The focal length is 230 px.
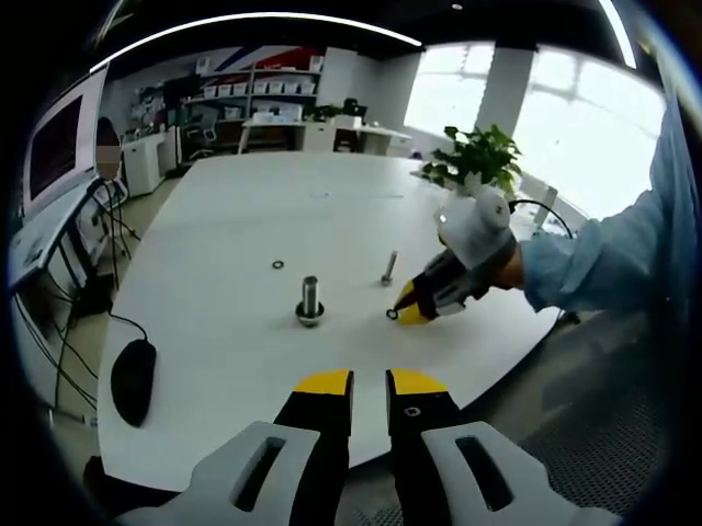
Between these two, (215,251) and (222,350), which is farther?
(215,251)

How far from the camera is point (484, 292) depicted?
248 mm

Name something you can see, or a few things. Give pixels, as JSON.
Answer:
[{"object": "computer mouse", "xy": [134, 379]}]

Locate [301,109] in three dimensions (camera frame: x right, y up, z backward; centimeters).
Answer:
(-89.5, 217.0, -257.0)

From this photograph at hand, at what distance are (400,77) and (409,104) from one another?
32.47 inches

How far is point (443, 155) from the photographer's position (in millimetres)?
892

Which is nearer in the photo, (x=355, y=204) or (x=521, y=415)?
(x=521, y=415)

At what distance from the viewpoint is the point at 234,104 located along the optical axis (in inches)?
133.31

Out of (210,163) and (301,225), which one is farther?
(210,163)

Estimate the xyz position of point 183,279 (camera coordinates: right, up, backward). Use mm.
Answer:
(-295, -22, -290)

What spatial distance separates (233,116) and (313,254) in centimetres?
518.7

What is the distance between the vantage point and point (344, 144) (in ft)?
12.341

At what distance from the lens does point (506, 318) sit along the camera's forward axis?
0.362 meters

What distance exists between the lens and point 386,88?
3930 millimetres

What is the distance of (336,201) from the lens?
0.604m

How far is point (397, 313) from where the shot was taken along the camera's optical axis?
33.1 centimetres

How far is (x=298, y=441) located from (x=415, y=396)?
5.0 centimetres

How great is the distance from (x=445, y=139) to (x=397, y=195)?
9.913 ft
